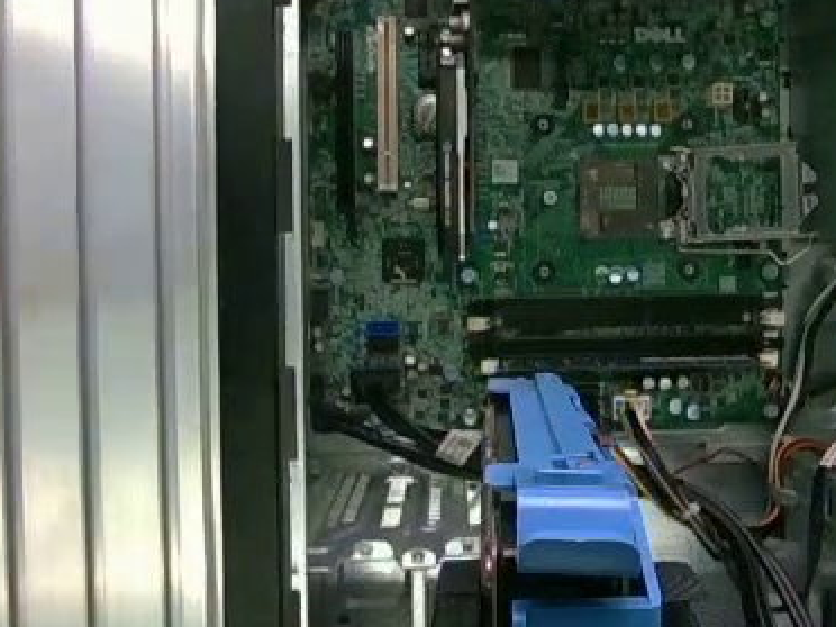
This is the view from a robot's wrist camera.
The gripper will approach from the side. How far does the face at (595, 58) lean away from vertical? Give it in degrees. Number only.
89
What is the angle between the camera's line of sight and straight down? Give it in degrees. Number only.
4
